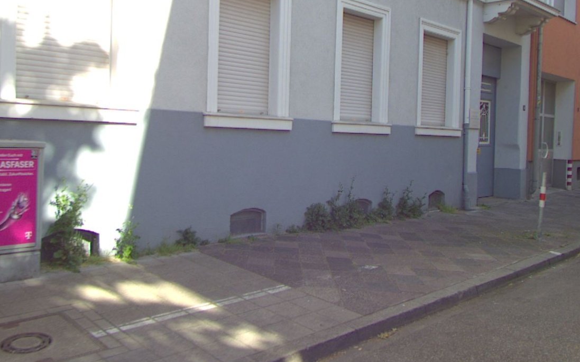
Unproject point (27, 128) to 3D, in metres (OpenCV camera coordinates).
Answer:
(-2.54, -0.48, 4.83)

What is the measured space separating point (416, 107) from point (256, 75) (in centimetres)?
382

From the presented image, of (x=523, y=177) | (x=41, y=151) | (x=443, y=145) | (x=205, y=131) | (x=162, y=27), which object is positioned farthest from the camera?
(x=523, y=177)

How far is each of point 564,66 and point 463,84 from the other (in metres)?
5.29

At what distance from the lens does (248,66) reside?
7041mm

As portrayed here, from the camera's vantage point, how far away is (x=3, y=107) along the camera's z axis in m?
4.63

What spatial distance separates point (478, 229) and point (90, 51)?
633cm

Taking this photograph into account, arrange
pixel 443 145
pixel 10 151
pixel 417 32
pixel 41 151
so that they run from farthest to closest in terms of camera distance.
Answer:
pixel 443 145 → pixel 417 32 → pixel 41 151 → pixel 10 151

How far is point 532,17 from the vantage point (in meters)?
12.4

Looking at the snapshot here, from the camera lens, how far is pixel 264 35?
724 cm

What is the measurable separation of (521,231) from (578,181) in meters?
8.83

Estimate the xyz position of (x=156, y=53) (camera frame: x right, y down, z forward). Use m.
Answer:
(-1.54, -1.41, 5.83)

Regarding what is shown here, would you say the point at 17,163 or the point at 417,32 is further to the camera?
the point at 417,32

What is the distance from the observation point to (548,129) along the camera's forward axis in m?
15.8

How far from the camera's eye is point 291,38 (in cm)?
727

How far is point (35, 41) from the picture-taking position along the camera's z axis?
4.98 meters

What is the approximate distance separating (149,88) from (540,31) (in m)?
11.1

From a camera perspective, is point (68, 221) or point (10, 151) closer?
point (10, 151)

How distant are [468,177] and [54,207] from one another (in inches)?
339

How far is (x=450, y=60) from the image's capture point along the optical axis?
35.7ft

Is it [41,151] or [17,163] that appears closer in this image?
[17,163]

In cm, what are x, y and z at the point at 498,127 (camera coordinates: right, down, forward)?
(511, -130, 1349)

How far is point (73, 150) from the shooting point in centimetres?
518
